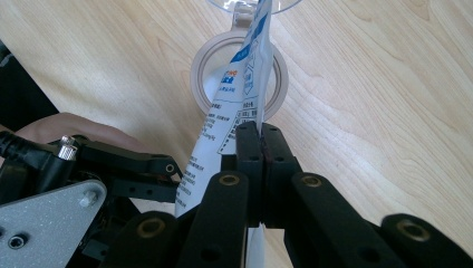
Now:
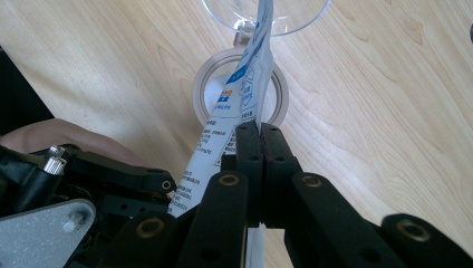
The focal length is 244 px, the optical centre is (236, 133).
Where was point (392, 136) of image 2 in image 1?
[401, 117]
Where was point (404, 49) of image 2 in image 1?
[410, 27]
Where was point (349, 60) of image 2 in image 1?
[352, 42]
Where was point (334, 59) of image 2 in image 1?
[336, 42]
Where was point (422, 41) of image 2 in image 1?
[429, 17]
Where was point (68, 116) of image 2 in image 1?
[74, 112]
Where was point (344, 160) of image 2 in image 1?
[352, 144]
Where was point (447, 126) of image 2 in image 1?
[462, 104]
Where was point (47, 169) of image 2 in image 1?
moved
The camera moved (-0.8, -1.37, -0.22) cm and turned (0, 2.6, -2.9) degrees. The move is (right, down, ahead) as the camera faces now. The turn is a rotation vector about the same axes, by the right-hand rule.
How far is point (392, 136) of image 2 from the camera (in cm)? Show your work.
Same point in image 1: (401, 117)
Lens distortion: small
Without the rotation = (401, 117) rotated by (0, -2.6, 2.9) degrees = (386, 125)
Shift in y = 125 - 136 = -11 px
Pixels from centre = 125 - 133 = -8 px
Depth = (focal length * move down - pixels from centre * move ahead) / shift = (244 * (-1.37) - (-8) * (-0.22)) / (-11) = (-334.28 - 1.76) / (-11) = -336.04 / (-11) = 30.5 cm
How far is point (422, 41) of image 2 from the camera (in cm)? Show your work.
Same point in image 1: (429, 17)
Lens distortion: small
Without the rotation = (429, 17) rotated by (0, -2.6, 2.9) degrees = (417, 30)
Shift in y = 30 - 41 = -11 px
Pixels from centre = 30 - 133 = -103 px
Depth = (focal length * move down - pixels from centre * move ahead) / shift = (244 * (-1.37) - (-103) * (-0.22)) / (-11) = (-334.28 - 22.66) / (-11) = -356.94 / (-11) = 32.4 cm
